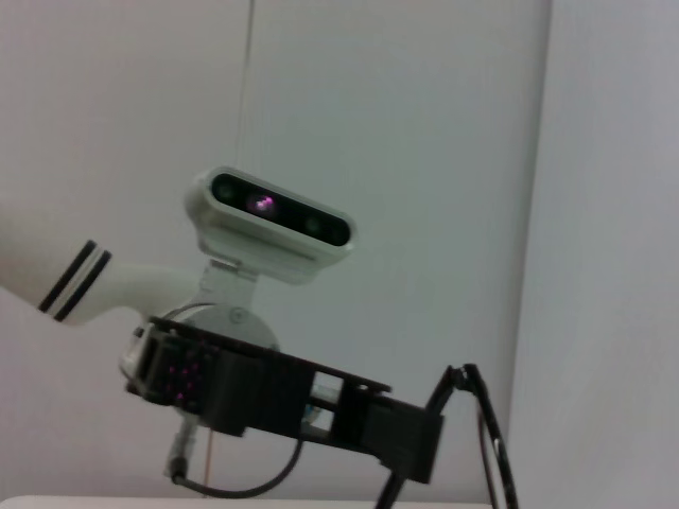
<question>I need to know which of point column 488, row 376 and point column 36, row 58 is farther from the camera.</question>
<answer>point column 488, row 376</answer>
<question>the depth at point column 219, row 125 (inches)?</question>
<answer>27.9</answer>
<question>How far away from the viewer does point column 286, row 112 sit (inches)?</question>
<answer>28.6</answer>
